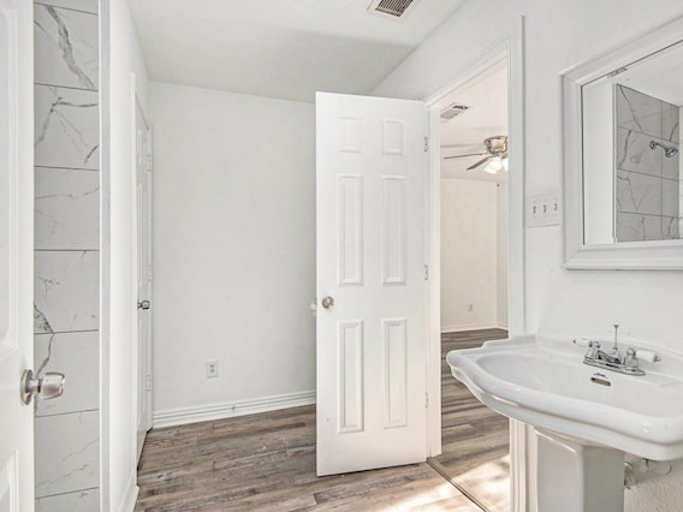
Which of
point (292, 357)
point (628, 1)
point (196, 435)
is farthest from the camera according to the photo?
point (292, 357)

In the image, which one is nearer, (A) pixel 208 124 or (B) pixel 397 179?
(B) pixel 397 179

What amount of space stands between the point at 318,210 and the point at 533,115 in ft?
3.65

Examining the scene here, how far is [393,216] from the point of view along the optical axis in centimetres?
226

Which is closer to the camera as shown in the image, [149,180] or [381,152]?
[381,152]

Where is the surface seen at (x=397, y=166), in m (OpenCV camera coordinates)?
(0.32, -0.51, 2.26)

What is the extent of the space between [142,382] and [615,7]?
286cm

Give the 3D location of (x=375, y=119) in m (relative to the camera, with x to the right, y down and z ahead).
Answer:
(0.19, -0.77, 2.23)

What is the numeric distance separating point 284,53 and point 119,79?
1.08 metres

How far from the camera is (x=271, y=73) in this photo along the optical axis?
107 inches

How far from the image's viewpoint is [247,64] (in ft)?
8.47

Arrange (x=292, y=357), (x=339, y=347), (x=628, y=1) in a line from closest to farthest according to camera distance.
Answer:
(x=628, y=1), (x=339, y=347), (x=292, y=357)

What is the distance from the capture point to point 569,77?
1410 mm

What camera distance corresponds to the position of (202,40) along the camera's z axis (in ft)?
7.58

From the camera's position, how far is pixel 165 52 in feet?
7.97

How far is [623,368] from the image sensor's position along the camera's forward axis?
115 cm

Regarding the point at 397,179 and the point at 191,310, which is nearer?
the point at 397,179

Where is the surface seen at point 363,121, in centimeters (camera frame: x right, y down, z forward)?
(13, -75, 221)

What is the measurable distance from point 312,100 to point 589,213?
237 centimetres

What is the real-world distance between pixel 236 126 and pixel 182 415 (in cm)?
216

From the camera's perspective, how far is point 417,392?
7.46ft

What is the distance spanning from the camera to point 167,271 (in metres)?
2.85

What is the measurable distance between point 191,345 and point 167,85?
1883 millimetres
